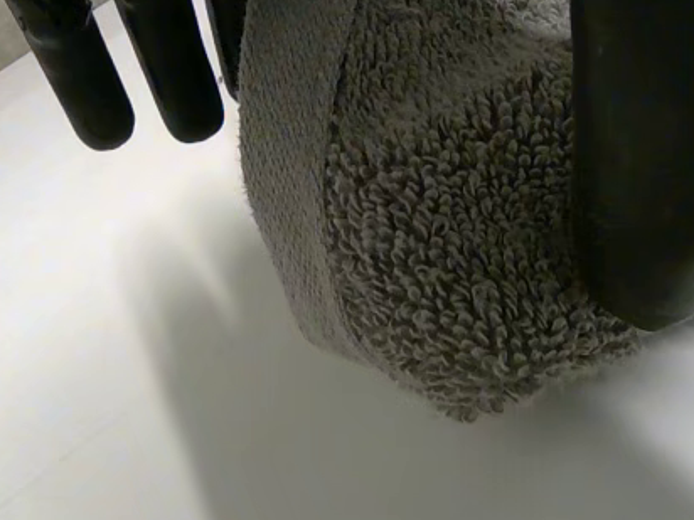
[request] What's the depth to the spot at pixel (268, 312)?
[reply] 267 mm
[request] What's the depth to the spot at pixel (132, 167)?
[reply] 358 mm
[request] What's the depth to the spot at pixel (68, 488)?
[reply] 239 mm
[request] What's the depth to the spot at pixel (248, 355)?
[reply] 256 mm
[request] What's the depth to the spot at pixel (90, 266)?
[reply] 313 mm
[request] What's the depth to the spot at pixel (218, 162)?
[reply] 339 mm
